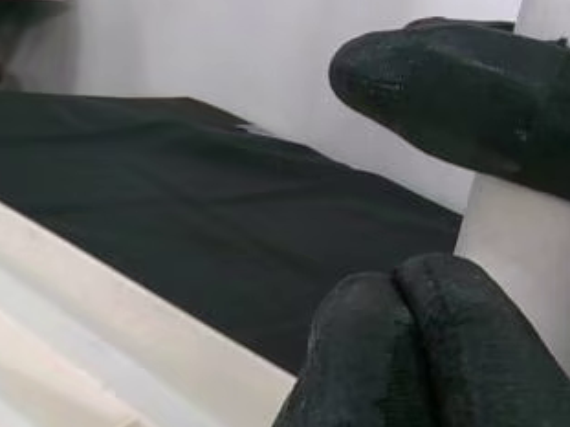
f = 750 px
depth check: the point at (66, 404) beyond the point at (492, 402)? (yes/no)

Yes.

Which is the far one, the point at (453, 99) or the point at (116, 107)?

The point at (116, 107).

Depth of the point at (514, 59) from the viewer in centimetres? A rough figure will do.

Approx. 15 centimeters.

Distance from camera to the point at (391, 85): does it exceed 7 centimeters? (yes/no)

Yes.

